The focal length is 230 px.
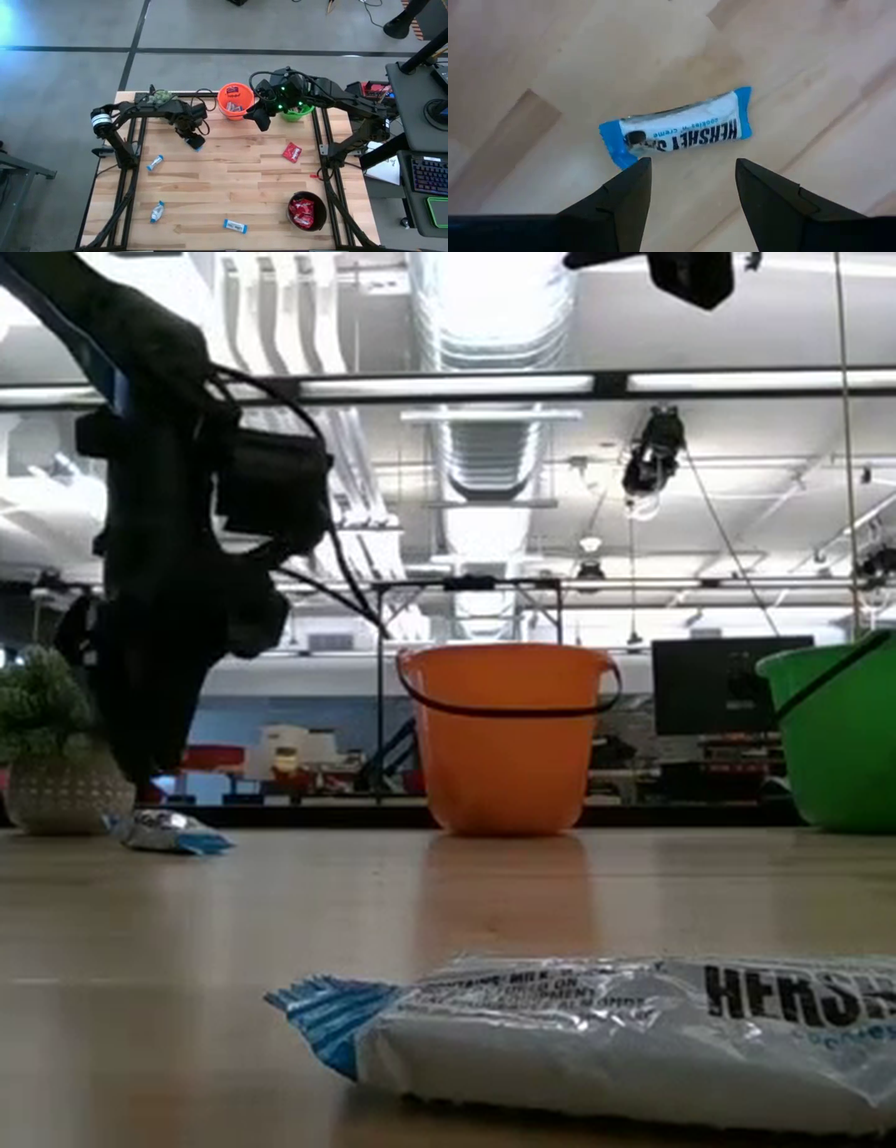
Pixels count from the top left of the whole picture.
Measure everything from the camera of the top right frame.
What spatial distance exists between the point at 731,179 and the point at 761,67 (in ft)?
0.27

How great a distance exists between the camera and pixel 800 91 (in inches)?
5.88

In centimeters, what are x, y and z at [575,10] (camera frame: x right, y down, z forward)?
(-5.0, -6.0, 11.4)

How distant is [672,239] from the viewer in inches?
7.13

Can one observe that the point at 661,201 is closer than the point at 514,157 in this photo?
No

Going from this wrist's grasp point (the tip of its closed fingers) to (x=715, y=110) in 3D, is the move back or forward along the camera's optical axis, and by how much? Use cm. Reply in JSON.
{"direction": "forward", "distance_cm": 2.2}

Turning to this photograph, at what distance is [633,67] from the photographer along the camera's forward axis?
128 millimetres

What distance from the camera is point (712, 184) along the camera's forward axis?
16.7 centimetres

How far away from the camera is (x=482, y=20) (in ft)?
0.36

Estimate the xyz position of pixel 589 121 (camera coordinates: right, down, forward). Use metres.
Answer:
(-0.051, -0.004, 0.136)

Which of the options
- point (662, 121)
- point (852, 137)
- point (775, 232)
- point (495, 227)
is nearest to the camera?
point (495, 227)

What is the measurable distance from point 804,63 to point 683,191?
0.12 meters

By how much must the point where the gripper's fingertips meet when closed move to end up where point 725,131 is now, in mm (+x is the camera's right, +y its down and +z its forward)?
(20, -17, 25)

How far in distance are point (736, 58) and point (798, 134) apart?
2.91 inches

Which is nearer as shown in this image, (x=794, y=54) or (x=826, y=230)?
(x=826, y=230)

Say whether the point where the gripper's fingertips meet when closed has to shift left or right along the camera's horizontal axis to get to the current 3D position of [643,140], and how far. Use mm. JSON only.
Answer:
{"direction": "left", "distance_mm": 27}

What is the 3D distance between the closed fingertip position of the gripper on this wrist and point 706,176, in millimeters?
57

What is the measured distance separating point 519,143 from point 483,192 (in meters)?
0.04

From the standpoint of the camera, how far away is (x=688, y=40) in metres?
0.13

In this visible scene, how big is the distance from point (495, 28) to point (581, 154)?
0.261ft

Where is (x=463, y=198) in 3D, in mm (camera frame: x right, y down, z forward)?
(-133, 44, 142)

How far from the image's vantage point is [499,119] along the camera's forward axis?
0.419 feet

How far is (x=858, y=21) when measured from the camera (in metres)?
0.14

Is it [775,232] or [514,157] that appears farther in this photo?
[514,157]

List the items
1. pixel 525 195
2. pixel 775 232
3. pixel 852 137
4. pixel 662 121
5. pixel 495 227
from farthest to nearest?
1. pixel 852 137
2. pixel 525 195
3. pixel 662 121
4. pixel 775 232
5. pixel 495 227

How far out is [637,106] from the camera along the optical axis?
13.7 cm
